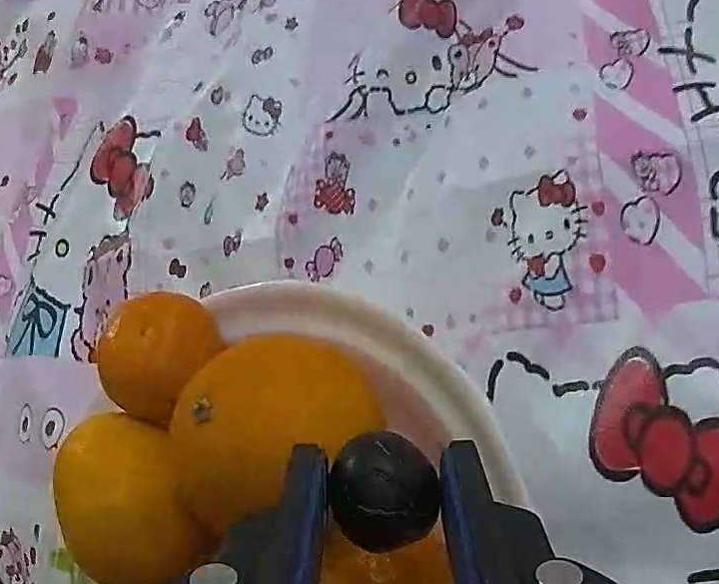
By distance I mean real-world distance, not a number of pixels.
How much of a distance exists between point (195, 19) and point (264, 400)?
0.249 meters

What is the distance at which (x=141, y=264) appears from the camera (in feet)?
0.825

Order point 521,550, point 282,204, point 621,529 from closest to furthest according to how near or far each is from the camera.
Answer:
point 521,550 < point 621,529 < point 282,204

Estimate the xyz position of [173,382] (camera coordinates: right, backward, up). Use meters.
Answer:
(-0.058, -0.183, -0.028)

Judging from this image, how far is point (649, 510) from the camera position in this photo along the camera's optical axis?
126mm

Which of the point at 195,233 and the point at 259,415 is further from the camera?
the point at 195,233

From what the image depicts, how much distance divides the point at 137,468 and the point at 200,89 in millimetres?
166

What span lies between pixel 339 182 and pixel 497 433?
109 millimetres

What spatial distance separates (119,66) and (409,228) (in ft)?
0.787

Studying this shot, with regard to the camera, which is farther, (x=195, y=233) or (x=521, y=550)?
(x=195, y=233)

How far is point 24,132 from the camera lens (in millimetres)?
347

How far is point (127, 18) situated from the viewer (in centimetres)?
34.2

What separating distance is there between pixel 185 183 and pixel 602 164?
16.6 centimetres

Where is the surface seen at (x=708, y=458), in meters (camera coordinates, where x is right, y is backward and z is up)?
(0.080, -0.122, -0.038)

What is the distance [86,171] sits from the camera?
300mm

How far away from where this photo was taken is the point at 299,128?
227 mm

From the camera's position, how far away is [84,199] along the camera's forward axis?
0.954 feet

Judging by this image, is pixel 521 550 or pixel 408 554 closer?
pixel 521 550

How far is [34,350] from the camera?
0.873 ft

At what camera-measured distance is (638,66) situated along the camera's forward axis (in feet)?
0.555

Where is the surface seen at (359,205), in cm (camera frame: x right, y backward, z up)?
(0.0, -20.9, 3.0)

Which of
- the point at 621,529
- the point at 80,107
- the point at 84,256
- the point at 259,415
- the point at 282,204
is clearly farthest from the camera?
the point at 80,107

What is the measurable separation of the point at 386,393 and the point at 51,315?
0.187 meters
